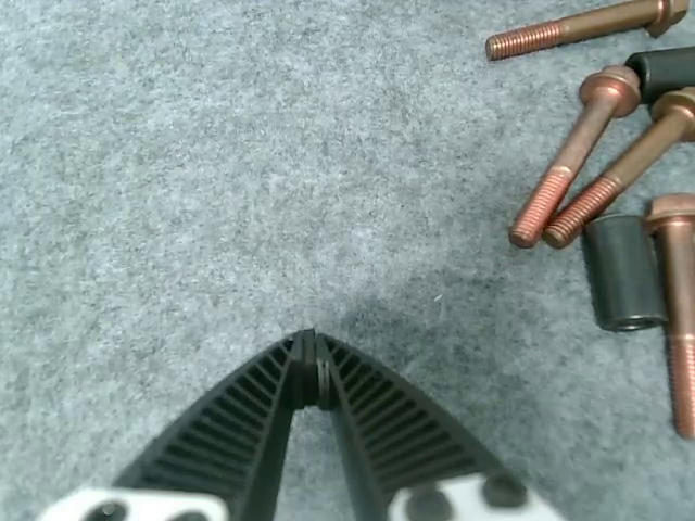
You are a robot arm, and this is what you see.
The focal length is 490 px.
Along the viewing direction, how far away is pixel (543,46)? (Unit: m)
0.20

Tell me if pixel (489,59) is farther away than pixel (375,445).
yes

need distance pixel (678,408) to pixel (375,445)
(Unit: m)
0.11

